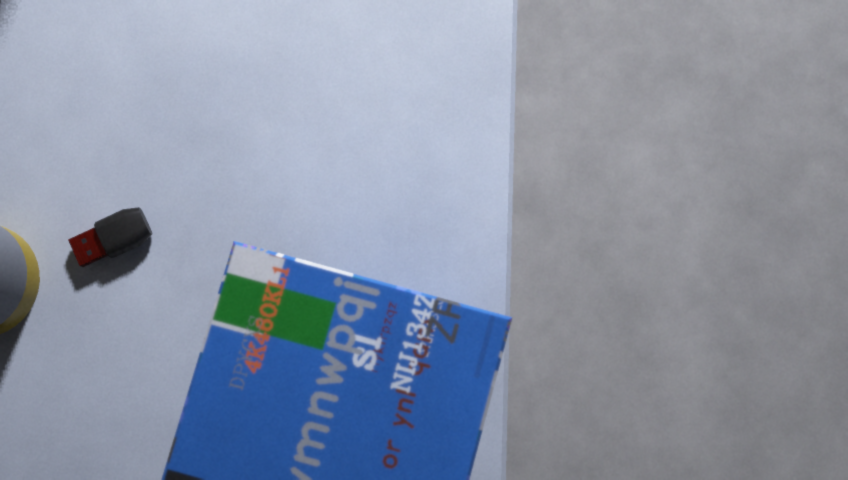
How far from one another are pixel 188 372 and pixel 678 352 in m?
0.729

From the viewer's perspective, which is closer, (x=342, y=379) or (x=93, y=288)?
(x=342, y=379)

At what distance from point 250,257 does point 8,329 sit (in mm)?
221

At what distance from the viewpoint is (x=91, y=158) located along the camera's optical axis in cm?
46.4

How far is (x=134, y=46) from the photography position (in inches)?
18.52

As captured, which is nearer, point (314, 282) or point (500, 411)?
point (314, 282)

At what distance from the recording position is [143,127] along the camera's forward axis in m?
0.465

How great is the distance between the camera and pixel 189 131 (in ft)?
1.526

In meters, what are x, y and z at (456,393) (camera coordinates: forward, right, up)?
(0.267, 0.008, -0.036)

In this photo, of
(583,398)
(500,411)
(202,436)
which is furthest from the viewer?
(583,398)

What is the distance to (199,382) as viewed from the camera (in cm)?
26.8

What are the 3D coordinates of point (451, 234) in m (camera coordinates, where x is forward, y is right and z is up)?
(0.459, 0.011, 0.002)

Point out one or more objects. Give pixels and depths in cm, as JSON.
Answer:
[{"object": "plug", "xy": [111, 236], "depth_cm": 44.9}]

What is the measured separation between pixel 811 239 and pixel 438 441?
3.033ft

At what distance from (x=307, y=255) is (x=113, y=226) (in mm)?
77

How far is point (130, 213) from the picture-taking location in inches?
17.74

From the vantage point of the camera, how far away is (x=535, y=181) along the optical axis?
1118mm

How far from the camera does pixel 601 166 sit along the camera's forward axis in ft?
3.675
